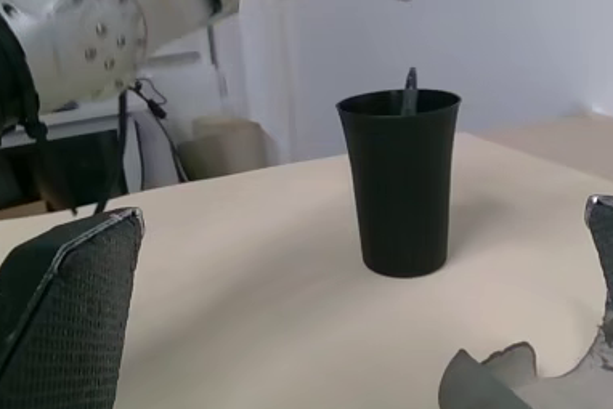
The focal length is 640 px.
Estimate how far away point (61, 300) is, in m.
0.071
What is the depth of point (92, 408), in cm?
7.8
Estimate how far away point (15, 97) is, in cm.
26.8
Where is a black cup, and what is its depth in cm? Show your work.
Pixel: (400, 220)
Edges: (398, 90), (398, 276)
Size in pixels = 276 − 90 = 186 px
True size ≈ 13.2 cm
Distance = focal length × true size ÷ size in pixels = 640 × 13.2 ÷ 186 = 45.4 cm
